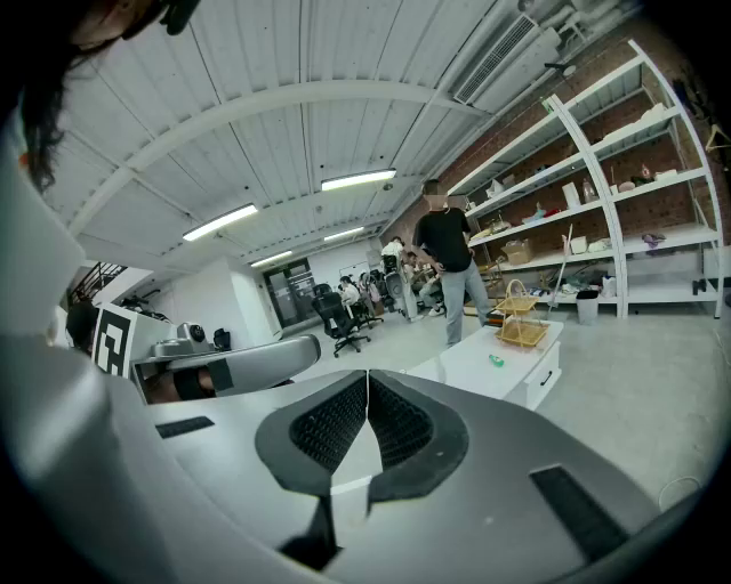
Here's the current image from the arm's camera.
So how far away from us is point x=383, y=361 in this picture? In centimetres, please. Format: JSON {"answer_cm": 202.9}
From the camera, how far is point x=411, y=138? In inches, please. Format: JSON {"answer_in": 87.0}
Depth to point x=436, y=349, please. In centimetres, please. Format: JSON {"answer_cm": 182.5}
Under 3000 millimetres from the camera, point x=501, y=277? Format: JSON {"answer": true}
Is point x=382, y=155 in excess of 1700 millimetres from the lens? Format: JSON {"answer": true}
